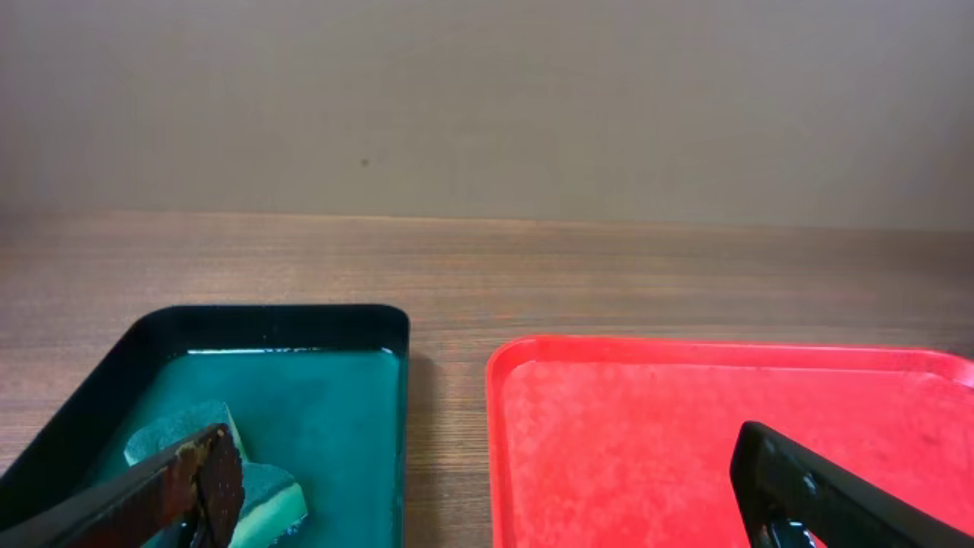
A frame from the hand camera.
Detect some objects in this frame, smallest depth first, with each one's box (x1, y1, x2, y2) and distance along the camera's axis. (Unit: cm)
- green sponge: [230, 463, 307, 548]; 23.6 cm
- green sponge: [125, 400, 248, 466]; 26.3 cm
- red plastic tray: [487, 336, 974, 548]; 31.6 cm
- dark green tray: [0, 304, 409, 548]; 33.6 cm

